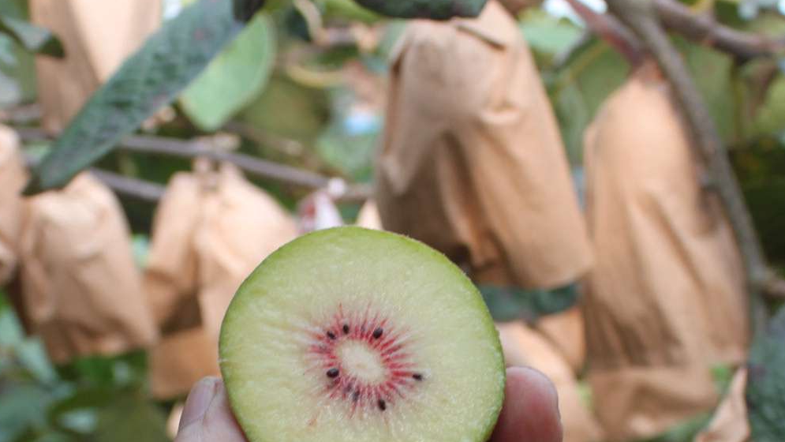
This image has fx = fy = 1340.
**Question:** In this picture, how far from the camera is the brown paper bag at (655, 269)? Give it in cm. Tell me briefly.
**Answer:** Estimated at 50.9 cm.

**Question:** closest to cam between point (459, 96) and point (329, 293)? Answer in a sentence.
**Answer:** Pretty sure it's point (329, 293).

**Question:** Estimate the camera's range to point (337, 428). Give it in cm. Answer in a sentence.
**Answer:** That's 38.8 cm.

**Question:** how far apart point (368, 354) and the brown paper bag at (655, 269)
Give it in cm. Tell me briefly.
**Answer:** About 16.2 cm apart.

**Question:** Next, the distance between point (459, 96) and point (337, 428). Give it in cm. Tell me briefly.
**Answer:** Approximately 17.6 cm.

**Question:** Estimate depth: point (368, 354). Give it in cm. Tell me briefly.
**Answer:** Depth: 39.4 cm.

